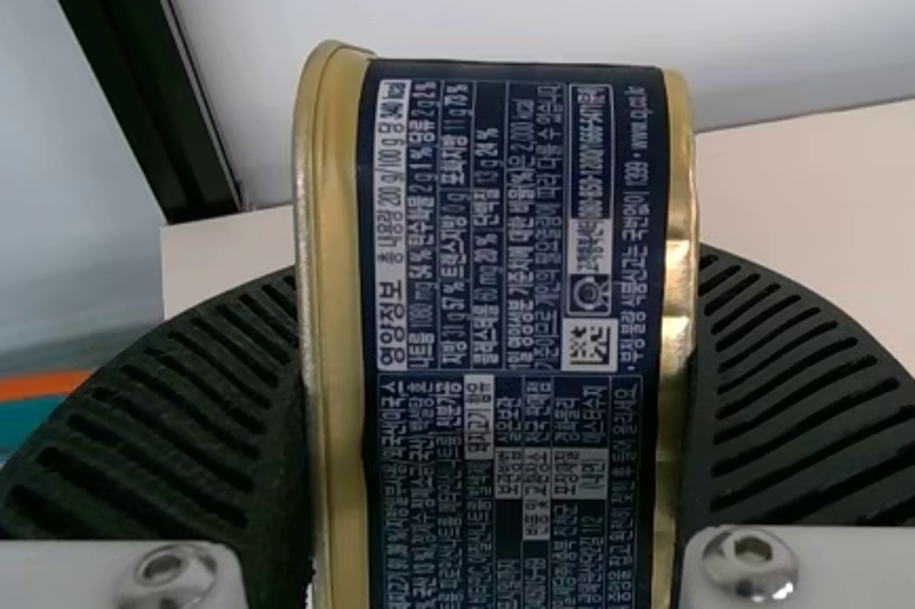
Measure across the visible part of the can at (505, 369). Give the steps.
Physical span ≈ 4.7 cm
Edge pixels: (304, 378), (688, 362)
Apparent span = √((688 - 304)² + (378 - 362)²) = 384 px
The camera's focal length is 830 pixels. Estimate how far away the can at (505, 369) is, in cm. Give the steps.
Depth = focal length · physical span / apparent span = 830 · 4.7 / 384 = 10.2 cm
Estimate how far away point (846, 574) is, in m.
0.066
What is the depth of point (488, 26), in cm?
50.9
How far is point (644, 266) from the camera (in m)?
0.099
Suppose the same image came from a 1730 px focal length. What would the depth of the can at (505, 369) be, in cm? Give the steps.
Depth = focal length · physical span / apparent span = 1730 · 4.7 / 384 = 21.2 cm
